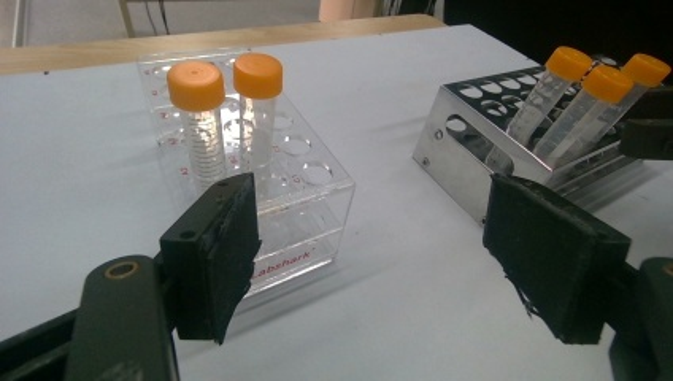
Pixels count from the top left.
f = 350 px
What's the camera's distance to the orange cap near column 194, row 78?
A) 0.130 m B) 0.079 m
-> A
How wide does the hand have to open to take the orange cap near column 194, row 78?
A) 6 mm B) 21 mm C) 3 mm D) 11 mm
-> B
